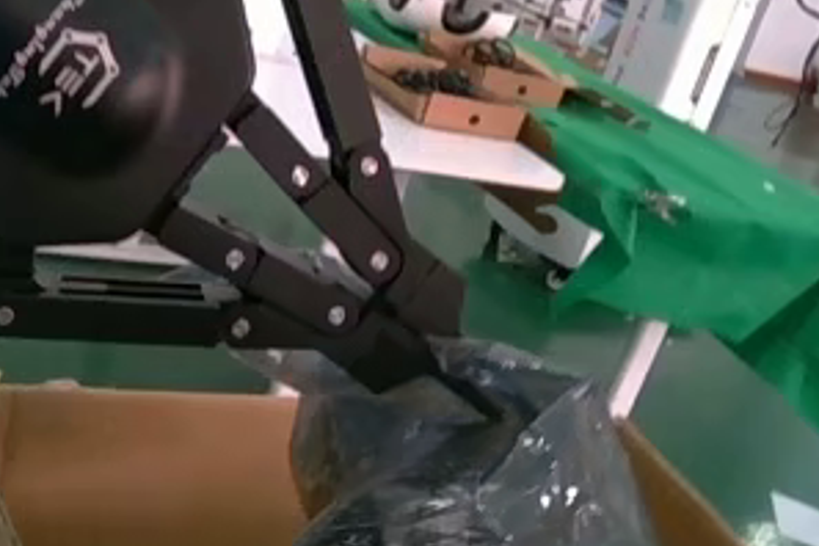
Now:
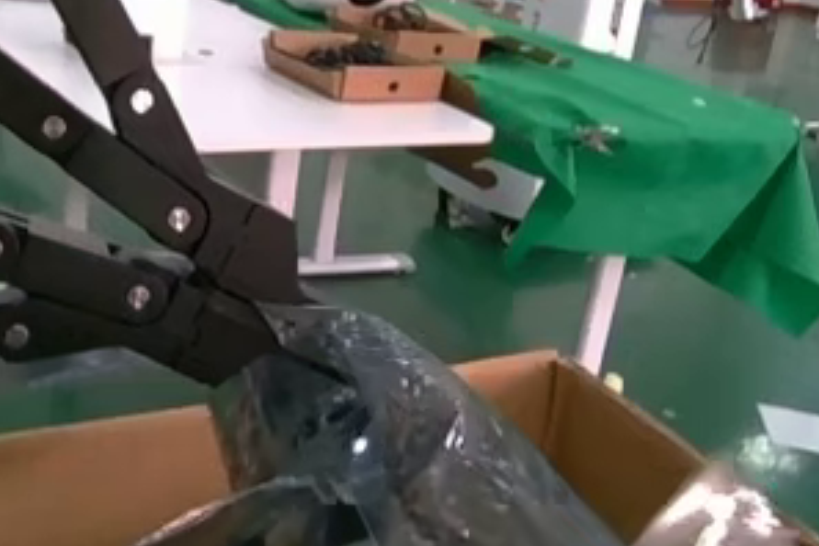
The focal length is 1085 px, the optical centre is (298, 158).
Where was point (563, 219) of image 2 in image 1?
[616, 277]
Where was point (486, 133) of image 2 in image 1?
[556, 181]
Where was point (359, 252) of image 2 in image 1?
hidden
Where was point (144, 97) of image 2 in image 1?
[371, 163]
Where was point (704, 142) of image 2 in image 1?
[767, 227]
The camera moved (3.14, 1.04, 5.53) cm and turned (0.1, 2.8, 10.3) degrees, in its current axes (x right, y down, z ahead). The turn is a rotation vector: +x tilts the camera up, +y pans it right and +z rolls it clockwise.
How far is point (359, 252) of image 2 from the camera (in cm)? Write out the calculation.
Same point in image 1: hidden, so can't triangulate
Estimated depth ~ 304.0 cm
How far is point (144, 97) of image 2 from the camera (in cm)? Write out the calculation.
Same point in image 1: (371, 163)
Lens distortion: small
With the camera's turn undone = (371, 163) rotated by (-0.1, -2.8, -10.3) degrees = (318, 157)
Disparity in x = 318 - 144 = 174 px
Pixels from centre = 318 - 298 = 20 px
Depth = (focal length * move right - pixels from centre * move ahead) / disparity = (1085 * 3.14 - 20 * 5.53) / 174 = (3406.9 - 110.6) / 174 = 3296.3 / 174 = 18.9 cm
